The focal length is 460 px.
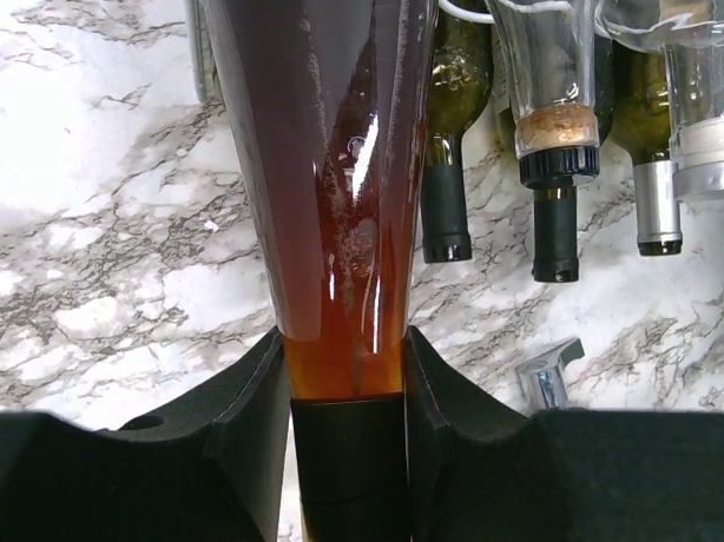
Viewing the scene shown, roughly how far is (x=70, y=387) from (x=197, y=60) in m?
0.19

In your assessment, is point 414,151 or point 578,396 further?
point 578,396

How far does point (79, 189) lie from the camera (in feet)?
0.87

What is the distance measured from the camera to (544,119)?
0.17 metres

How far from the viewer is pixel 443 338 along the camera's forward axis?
332 mm

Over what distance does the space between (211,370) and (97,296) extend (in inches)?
3.08

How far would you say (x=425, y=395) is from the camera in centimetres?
8.8

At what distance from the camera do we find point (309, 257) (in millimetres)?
115

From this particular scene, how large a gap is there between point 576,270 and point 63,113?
329mm

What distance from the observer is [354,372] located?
121 mm

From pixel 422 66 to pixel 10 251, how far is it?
253 millimetres

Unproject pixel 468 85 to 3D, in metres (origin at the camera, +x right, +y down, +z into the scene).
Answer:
(0.061, -0.107, 0.265)

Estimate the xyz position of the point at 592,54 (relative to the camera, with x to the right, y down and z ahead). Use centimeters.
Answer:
(8.6, -8.1, 17.1)

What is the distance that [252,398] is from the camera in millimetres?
89

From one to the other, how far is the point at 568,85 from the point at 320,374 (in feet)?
0.45

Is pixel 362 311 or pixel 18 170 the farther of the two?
pixel 18 170

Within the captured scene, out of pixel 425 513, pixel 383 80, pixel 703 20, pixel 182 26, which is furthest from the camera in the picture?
pixel 182 26

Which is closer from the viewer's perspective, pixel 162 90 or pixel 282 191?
pixel 282 191

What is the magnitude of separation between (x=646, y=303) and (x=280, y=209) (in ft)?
1.26

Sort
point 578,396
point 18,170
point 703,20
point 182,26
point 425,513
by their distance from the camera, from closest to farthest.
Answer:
point 425,513
point 703,20
point 18,170
point 182,26
point 578,396

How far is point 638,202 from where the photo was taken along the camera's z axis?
344mm

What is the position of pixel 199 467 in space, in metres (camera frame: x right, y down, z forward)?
(-0.022, 0.026, 0.062)

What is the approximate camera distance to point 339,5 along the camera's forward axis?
107 mm
